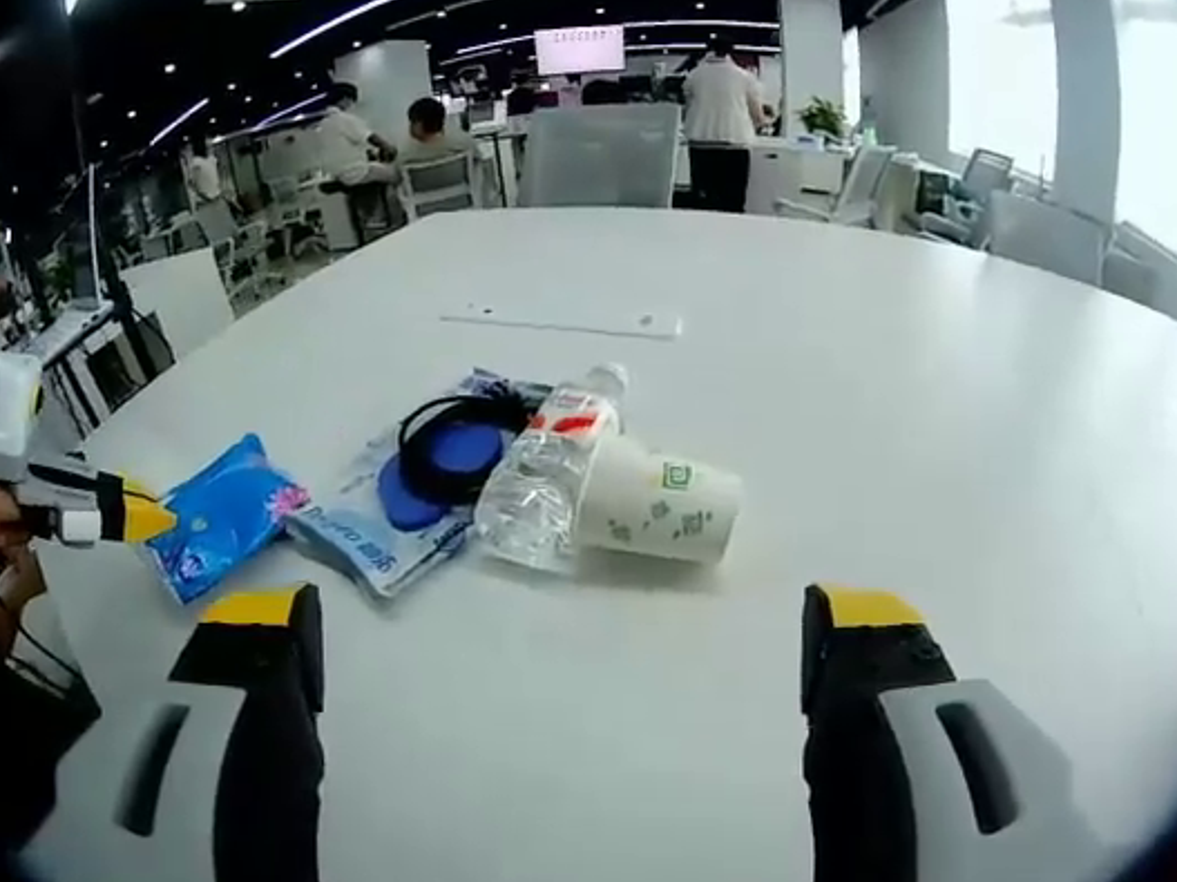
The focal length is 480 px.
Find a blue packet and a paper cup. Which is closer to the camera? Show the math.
Blue packet: at (231, 507), depth: about 29.4 cm
Paper cup: at (648, 501), depth: about 25.4 cm
Comparison: 25.4 < 29.4
Closer: paper cup
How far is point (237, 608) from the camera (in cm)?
8.1
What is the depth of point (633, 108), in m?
1.02
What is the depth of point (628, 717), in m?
0.19
